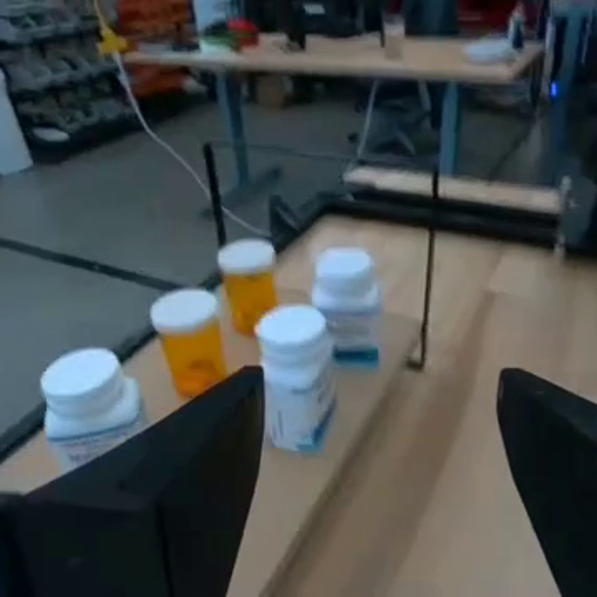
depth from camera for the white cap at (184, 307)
About 36.2 cm.
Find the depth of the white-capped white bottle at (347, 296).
About 36.6 cm.
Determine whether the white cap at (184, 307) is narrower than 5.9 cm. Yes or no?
Yes.
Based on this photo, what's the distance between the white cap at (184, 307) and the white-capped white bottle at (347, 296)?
About 11.0 cm.
